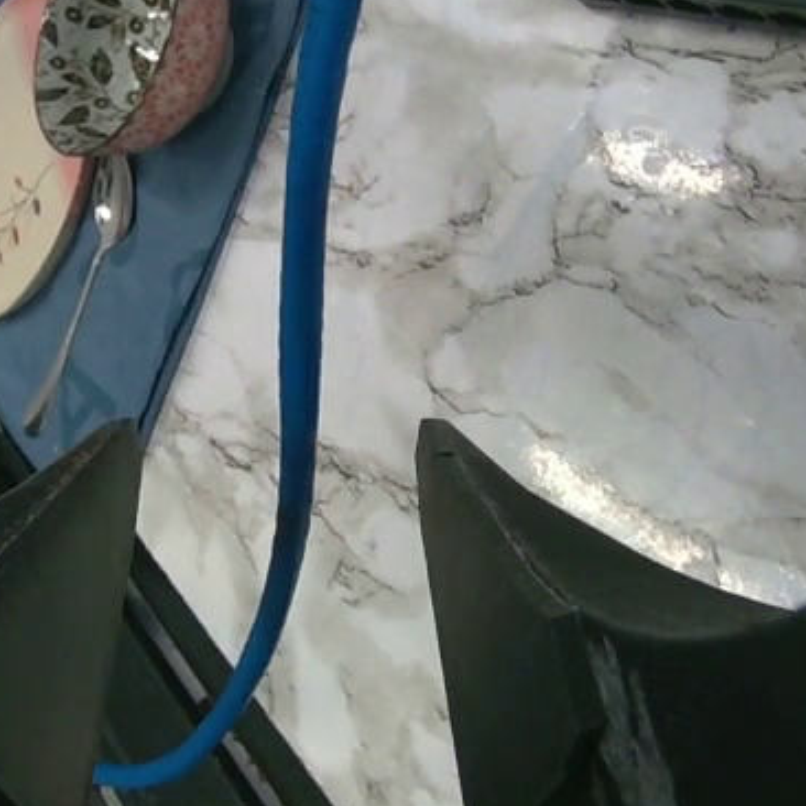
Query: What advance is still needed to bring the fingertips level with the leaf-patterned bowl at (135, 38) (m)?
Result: Approximately 0.301 m.
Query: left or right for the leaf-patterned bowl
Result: Pretty sure it's left.
